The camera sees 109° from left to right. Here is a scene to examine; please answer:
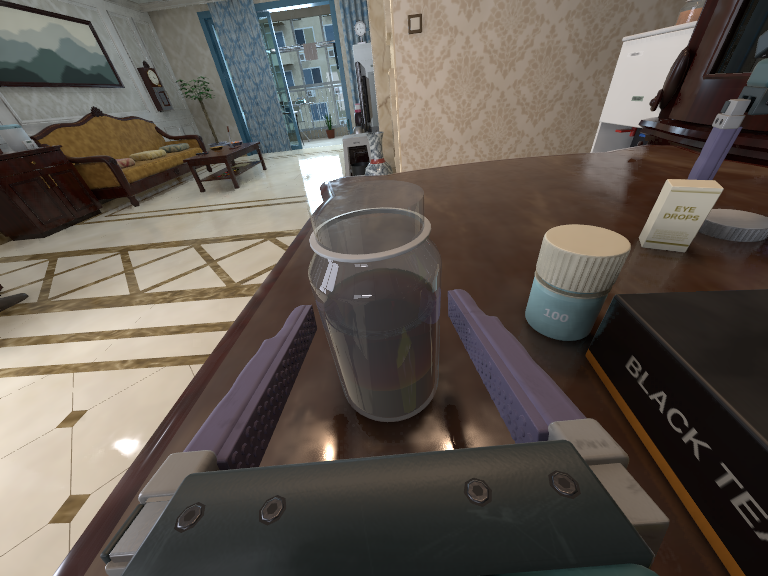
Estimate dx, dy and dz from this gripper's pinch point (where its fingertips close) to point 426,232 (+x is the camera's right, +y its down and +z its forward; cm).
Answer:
(2.0, -3.7, -5.0)

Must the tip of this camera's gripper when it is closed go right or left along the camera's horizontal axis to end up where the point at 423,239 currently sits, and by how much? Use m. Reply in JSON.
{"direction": "right", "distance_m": 0.018}

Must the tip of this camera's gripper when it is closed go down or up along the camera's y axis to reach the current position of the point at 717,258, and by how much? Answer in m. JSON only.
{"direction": "up", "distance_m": 0.042}

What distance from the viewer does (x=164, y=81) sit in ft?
17.745

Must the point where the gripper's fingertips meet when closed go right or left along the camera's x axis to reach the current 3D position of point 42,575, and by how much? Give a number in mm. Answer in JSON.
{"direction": "left", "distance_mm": 898}

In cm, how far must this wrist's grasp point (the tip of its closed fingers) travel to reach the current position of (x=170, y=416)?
16.3

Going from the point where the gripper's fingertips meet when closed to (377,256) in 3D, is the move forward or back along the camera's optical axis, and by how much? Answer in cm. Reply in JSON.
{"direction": "back", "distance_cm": 6.2}

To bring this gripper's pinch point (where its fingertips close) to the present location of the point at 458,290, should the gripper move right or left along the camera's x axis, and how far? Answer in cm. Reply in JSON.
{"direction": "right", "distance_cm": 4.5}

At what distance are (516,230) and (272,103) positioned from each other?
7242mm

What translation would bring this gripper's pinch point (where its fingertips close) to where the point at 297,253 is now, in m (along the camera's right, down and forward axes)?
(-0.114, -0.059, 0.199)

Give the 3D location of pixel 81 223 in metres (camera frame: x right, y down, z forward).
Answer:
(-3.680, -0.785, 3.346)

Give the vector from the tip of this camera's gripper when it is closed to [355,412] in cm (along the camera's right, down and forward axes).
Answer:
(-1.6, 6.6, 0.8)

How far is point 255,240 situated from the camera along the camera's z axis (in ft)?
7.856

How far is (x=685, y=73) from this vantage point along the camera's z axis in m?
0.663

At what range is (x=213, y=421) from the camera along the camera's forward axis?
3.33 inches

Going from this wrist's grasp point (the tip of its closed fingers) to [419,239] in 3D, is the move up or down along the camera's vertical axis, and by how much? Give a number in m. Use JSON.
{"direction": "up", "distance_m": 0.033}

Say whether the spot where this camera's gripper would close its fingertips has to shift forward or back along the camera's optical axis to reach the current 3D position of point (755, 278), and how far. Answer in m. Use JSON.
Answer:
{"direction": "forward", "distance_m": 0.072}

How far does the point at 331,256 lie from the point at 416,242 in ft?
0.113

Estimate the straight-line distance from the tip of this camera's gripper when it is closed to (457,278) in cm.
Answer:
14.2
